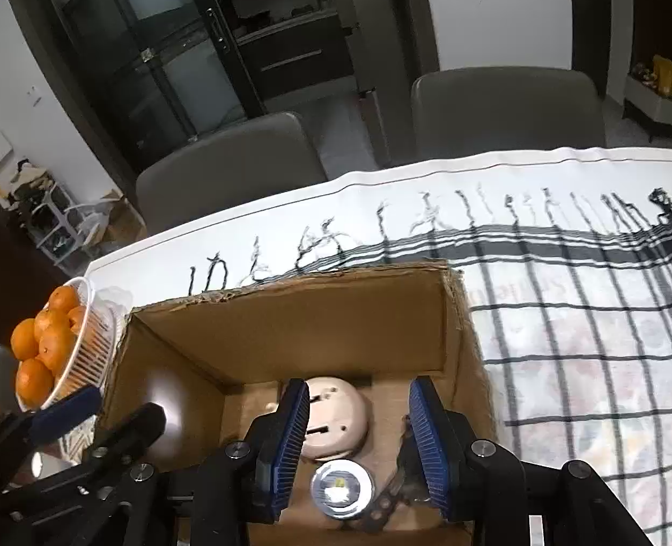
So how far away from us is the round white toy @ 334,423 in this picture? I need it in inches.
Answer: 9 in
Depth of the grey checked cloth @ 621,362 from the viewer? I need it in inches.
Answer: 8 in
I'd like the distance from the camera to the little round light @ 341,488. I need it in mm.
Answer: 213 mm
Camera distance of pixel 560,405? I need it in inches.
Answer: 9 in
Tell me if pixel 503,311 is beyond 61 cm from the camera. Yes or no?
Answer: No
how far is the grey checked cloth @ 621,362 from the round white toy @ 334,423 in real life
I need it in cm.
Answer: 27 cm
